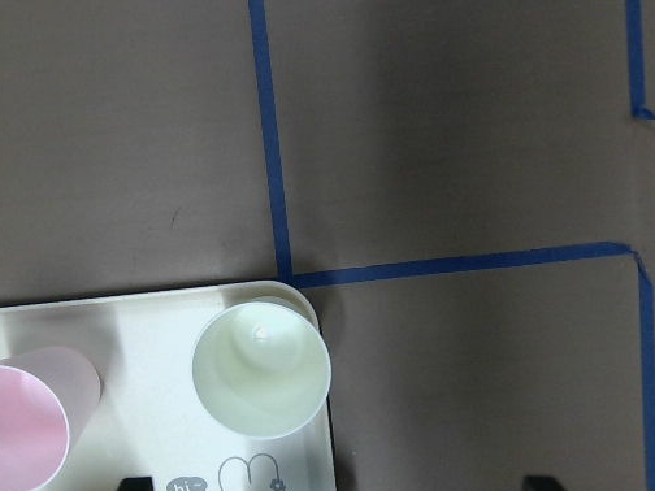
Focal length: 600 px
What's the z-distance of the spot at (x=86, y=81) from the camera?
~38.8 cm
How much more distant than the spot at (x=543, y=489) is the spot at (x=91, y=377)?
~25.0 cm
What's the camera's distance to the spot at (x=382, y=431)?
~41.6 cm
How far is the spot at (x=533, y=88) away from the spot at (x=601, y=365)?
~19.2 cm
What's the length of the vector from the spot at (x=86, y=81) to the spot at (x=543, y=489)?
~36.3 cm
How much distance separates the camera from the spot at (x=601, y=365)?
~41.8 cm
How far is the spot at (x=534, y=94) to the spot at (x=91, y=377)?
~34.3 cm
